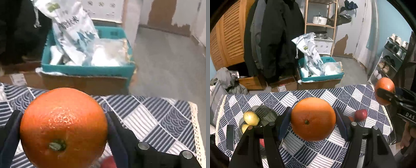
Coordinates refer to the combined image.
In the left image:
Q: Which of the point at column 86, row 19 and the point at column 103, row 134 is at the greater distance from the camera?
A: The point at column 86, row 19
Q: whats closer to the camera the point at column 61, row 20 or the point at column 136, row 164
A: The point at column 136, row 164
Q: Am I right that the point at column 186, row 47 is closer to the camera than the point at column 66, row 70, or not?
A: No
